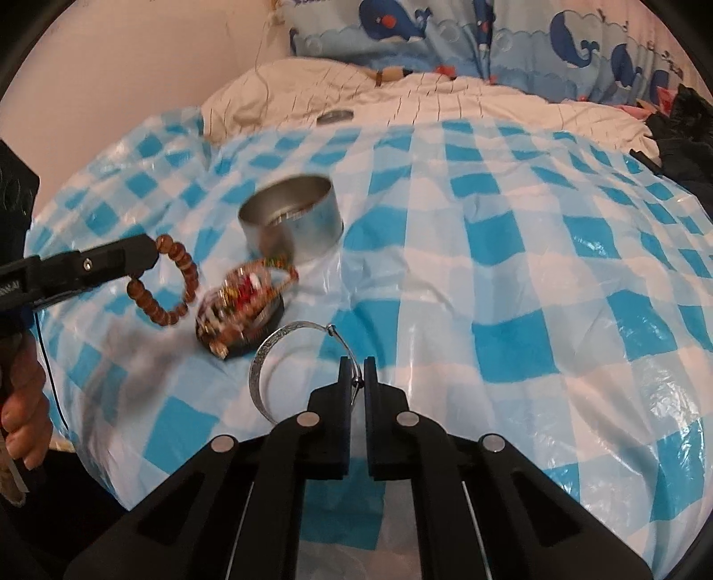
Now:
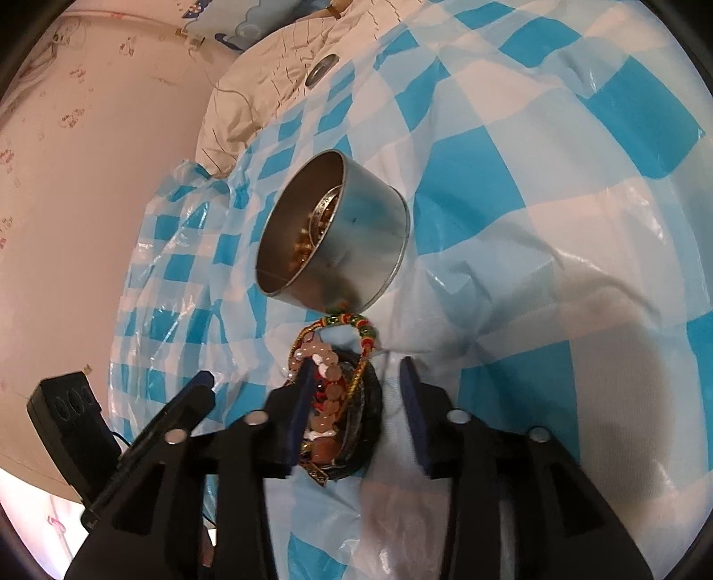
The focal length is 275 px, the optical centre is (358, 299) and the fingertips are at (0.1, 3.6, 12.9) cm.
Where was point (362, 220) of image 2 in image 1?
[323, 218]
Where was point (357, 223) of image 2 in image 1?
[318, 221]
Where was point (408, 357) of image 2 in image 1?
[310, 295]
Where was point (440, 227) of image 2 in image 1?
[359, 240]
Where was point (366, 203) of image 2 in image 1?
[329, 211]
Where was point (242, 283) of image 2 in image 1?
[198, 223]
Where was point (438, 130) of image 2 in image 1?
[384, 199]
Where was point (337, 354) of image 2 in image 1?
[269, 279]
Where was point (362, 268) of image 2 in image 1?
[305, 244]
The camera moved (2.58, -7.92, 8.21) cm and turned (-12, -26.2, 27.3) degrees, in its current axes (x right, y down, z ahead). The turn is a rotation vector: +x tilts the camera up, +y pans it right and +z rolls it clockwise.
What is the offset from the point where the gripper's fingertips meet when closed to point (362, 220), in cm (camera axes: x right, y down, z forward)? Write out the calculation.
Match in image 1: (323, 218)
Lens distortion: small
Without the rotation = (323, 218) rotated by (12, 26.2, -27.3) degrees = (397, 147)
Shift in y = 147 - 220 = -73 px
Pixels from centre = 147 - 299 = -152 px
Depth = (focal length × move down - pixels from centre × move ahead) / shift = (275 × (-7.92) - (-152) × 8.21) / (-73) = (-2178 - (-1247.92)) / (-73) = -930.08 / (-73) = 12.7 cm
Right of the camera ≈ 0.2 cm
Down from the camera ≈ -3.8 cm
From the fingertips = (right, down, depth) - fingertips = (0.2, -3.8, 12.7) - (0.1, 3.6, 12.9) = (0.1, -7.4, -0.2) cm
Between the fingers? no
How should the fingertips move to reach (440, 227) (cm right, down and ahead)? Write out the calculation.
Match in image 1: (359, 240)
Lens distortion: small
Without the rotation = (359, 240) rotated by (12, 26.2, -27.3) degrees = (445, 143)
Shift in y = 143 - 227 = -84 px
Pixels from centre = 143 - 299 = -156 px
Depth = (focal length × move down - pixels from centre × move ahead) / shift = (275 × (-7.92) - (-156) × 8.21) / (-84) = (-2178 - (-1280.76)) / (-84) = -897.24 / (-84) = 10.7 cm
Right of the camera ≈ 3.4 cm
Down from the camera ≈ -3.0 cm
From the fingertips = (right, down, depth) - fingertips = (3.4, -3.0, 10.7) - (0.1, 3.6, 12.9) = (3.3, -6.6, -2.2) cm
Between the fingers? no
